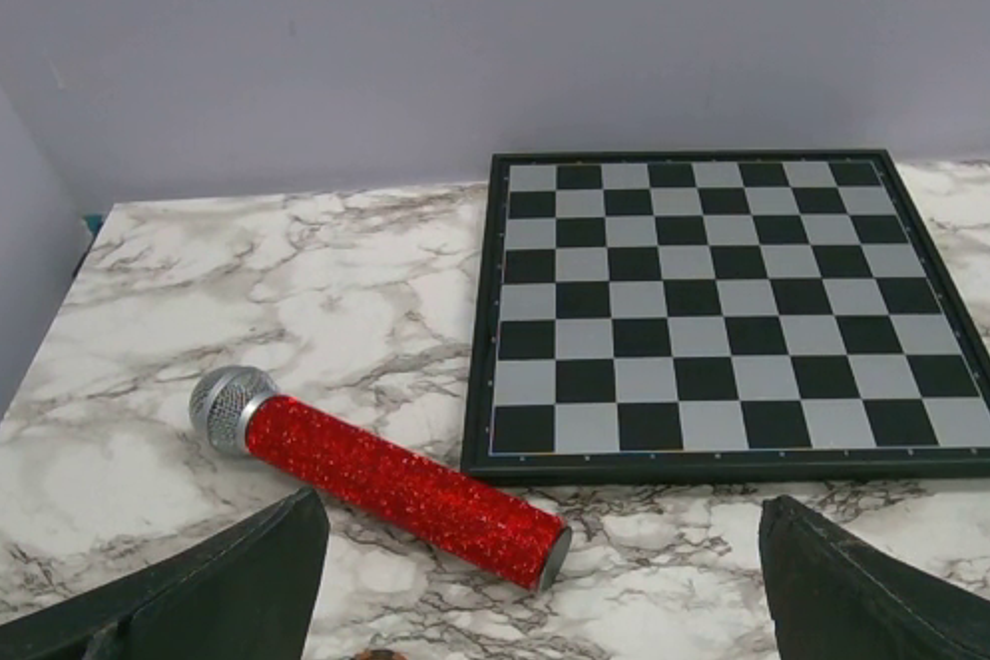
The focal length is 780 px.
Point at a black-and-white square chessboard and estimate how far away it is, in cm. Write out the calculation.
Pixel: (698, 318)
Opposite edges: (477, 320), (967, 313)
Apparent size = √((967 - 477)² + (320 - 313)²) = 490 px
Real size ≈ 31.3 cm
Distance from the camera = focal length · real size / apparent size = 780 · 31.3 / 490 = 49.8 cm
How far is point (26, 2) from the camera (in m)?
0.524
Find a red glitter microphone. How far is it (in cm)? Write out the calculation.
Pixel: (238, 407)
Opposite edges: (362, 507), (393, 445)
Apparent size = √((393 - 362)² + (507 - 445)²) = 69 px
Real size ≈ 3.6 cm
Distance from the camera = focal length · real size / apparent size = 780 · 3.6 / 69 = 40.7 cm
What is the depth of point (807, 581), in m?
0.121
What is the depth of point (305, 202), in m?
0.623
